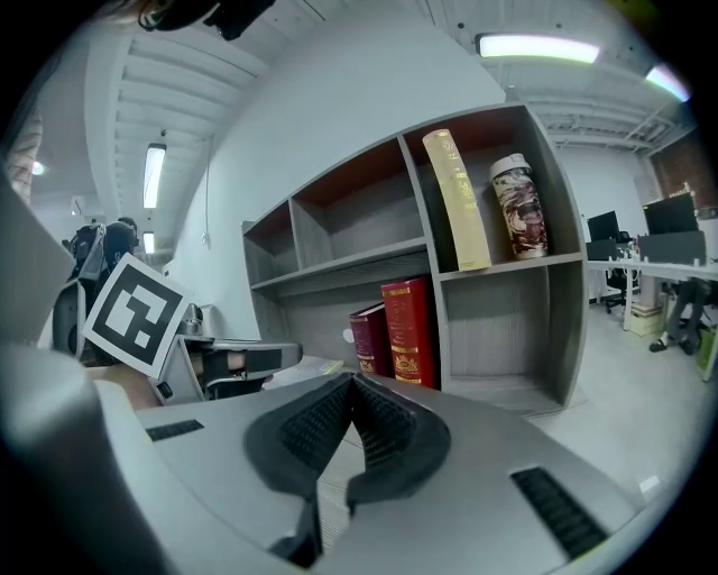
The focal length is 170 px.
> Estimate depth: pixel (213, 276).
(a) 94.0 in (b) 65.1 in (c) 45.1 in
c
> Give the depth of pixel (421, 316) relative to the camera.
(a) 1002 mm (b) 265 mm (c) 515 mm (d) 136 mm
b
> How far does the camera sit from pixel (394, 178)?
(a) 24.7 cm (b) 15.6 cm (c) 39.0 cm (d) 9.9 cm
c
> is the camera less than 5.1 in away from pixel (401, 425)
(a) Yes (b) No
a
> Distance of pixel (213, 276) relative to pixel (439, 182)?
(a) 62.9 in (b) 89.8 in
a
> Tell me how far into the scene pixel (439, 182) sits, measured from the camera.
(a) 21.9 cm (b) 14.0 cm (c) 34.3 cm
a
